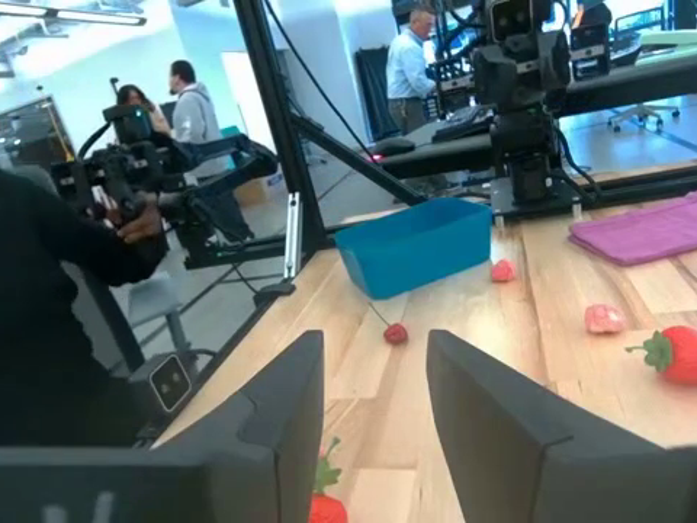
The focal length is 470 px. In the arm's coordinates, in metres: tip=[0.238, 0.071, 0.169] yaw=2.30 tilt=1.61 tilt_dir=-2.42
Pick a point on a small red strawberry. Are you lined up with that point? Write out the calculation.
Small red strawberry: at (681, 355)
Spot straight below the gripper: below the picture
Offset right in the picture ≈ 0.189 m
Offset up in the picture ≈ 0.182 m
Picture right, in the arm's axes = (cos(yaw), sin(yaw)) = (cos(2.30), sin(2.30)) = (-0.666, 0.746)
Picture up, in the arm's axes = (-sin(yaw), cos(yaw)) = (-0.746, -0.666)
Move = offset right × picture right + offset up × picture up = 0.189 × (-0.666, 0.746) + 0.182 × (-0.746, -0.666) = (-0.262, 0.020) m
New position = tip + move = (0.238, 0.071) + (-0.262, 0.020) = (-0.024, 0.091) m
Length of the move = √((-0.262)² + 0.020²) = 0.263 m
Lined up (within 0.02 m)? 0.263 ≥ 0.02, so no
